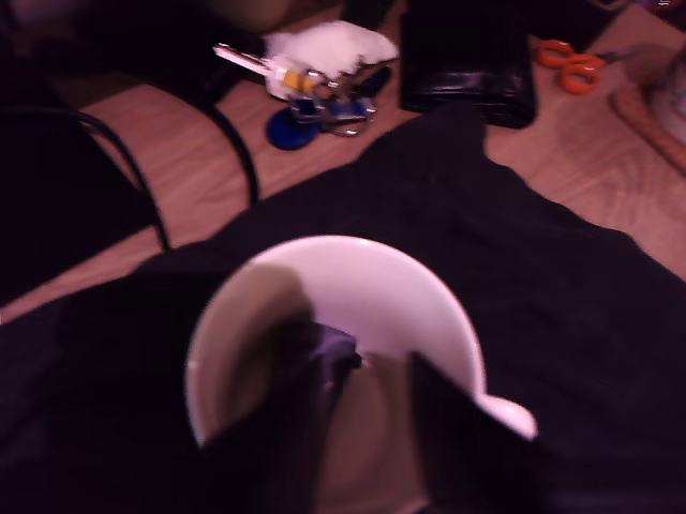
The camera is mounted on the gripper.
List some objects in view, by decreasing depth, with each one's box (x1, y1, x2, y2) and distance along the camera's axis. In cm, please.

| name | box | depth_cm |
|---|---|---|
| orange scissors | [537, 40, 631, 94] | 35.1 |
| cork coaster | [610, 84, 686, 176] | 34.3 |
| black leather wallet | [401, 0, 537, 128] | 30.7 |
| crumpled white tissue | [265, 20, 399, 100] | 29.9 |
| bunch of keys | [214, 44, 391, 149] | 28.4 |
| blue round key fob | [266, 107, 319, 150] | 27.3 |
| black cloth | [0, 41, 153, 305] | 22.6 |
| black cloth | [0, 103, 686, 514] | 21.7 |
| white mug | [187, 236, 537, 513] | 16.2 |

